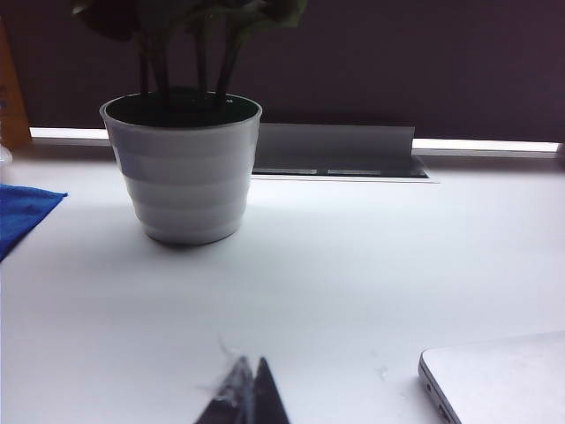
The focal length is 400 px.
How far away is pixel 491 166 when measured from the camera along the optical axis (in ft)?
2.241

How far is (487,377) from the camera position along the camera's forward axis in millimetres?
270

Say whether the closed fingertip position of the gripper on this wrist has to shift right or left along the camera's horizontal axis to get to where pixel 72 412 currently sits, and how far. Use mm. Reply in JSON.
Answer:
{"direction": "left", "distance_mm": 132}

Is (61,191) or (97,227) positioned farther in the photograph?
(61,191)

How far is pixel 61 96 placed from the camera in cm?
68.4

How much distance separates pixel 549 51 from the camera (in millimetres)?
666

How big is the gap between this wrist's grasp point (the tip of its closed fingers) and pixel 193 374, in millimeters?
219

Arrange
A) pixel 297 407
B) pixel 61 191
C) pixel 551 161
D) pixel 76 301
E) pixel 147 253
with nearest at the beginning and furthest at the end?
1. pixel 297 407
2. pixel 76 301
3. pixel 147 253
4. pixel 61 191
5. pixel 551 161

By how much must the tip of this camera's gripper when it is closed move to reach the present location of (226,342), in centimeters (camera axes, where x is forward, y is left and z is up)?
(22.3, 4.1, -6.4)

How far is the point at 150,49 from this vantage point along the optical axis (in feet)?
1.201

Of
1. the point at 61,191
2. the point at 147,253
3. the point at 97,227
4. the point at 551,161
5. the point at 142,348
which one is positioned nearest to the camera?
the point at 142,348

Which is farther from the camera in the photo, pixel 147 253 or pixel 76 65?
pixel 76 65

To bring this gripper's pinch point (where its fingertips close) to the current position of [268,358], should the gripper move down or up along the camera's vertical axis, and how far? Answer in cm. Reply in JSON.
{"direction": "down", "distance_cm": 7.2}

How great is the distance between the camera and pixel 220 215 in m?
0.426

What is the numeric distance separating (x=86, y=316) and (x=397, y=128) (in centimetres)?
55.1

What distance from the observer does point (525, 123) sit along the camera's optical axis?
73.0 centimetres

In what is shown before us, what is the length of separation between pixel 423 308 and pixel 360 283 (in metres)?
0.061

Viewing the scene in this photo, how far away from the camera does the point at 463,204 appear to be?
0.552m

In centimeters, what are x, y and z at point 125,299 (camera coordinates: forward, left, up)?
(35.9, 14.7, -7.7)

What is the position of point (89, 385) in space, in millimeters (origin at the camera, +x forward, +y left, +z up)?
(280, 139, -120)

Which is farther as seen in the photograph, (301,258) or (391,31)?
(391,31)

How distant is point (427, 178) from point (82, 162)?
54.9cm

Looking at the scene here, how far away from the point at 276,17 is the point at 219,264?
23.5cm

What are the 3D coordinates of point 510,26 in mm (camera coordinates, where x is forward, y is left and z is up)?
(644, -354, 300)

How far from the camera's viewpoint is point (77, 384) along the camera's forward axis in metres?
0.280

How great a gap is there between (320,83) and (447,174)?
0.849 feet

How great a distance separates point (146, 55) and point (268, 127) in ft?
1.041
